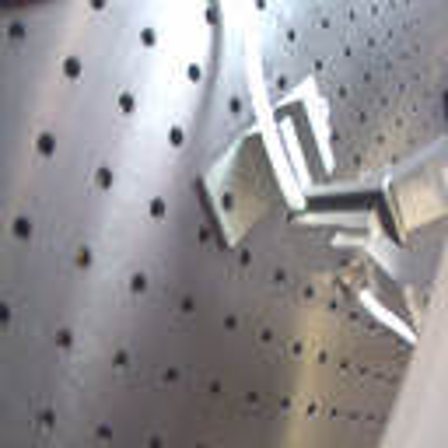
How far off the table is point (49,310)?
approx. 0.000 m
